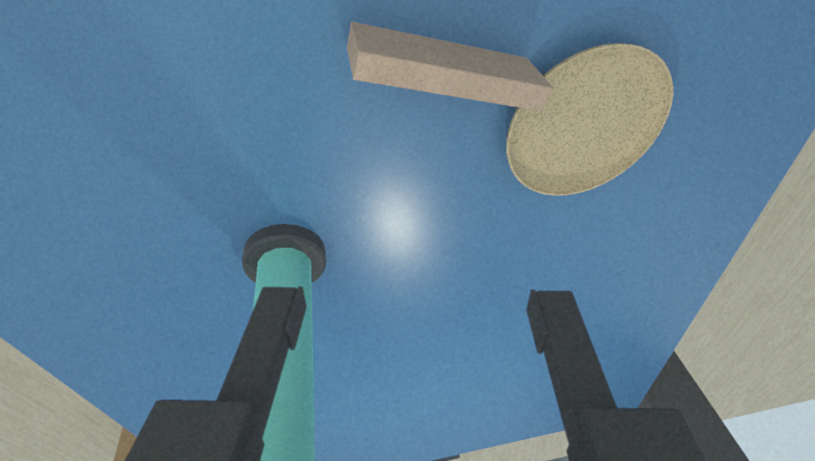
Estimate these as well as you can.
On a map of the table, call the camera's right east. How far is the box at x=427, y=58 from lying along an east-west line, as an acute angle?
15°
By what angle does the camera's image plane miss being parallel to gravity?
45°
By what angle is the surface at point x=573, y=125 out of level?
0°
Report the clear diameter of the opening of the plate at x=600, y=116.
162 mm
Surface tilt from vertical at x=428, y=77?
90°
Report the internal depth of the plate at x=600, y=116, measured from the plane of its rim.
14 mm
